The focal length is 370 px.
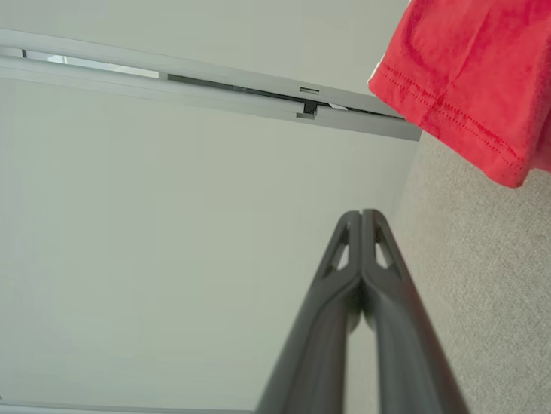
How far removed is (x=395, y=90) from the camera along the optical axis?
0.181 meters

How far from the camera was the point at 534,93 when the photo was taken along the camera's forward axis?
117 mm

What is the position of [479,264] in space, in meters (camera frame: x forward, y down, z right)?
(0.198, 0.034, 0.117)

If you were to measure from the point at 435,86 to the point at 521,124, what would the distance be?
0.051 meters

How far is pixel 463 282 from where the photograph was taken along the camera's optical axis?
8.36 inches

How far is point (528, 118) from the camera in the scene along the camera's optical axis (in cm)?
12.2

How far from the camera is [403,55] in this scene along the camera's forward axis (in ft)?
0.581

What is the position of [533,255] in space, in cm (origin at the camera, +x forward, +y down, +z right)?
(15.8, 2.4, 12.1)

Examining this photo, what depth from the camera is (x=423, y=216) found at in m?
0.275

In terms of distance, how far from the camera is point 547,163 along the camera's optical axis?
13.6 centimetres

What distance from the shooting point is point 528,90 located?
0.121 metres

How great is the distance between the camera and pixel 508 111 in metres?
0.131

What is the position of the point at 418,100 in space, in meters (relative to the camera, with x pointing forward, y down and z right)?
(0.171, -0.052, 0.070)
